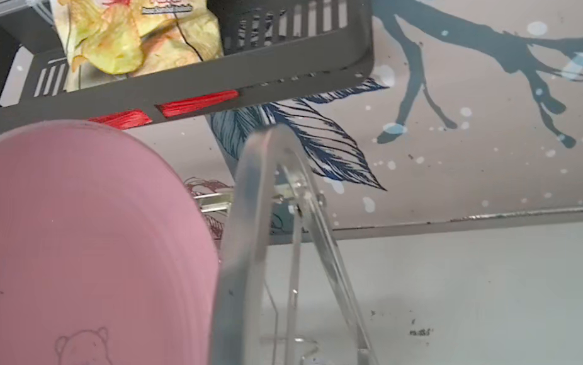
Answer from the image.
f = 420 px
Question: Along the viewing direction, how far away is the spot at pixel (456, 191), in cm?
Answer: Approximately 61.7 cm.

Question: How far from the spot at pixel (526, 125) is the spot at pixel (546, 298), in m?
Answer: Approximately 0.196 m.

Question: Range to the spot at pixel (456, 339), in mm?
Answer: Approximately 508 mm.

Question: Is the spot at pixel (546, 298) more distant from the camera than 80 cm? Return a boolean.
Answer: False

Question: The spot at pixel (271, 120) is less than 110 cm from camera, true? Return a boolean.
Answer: True

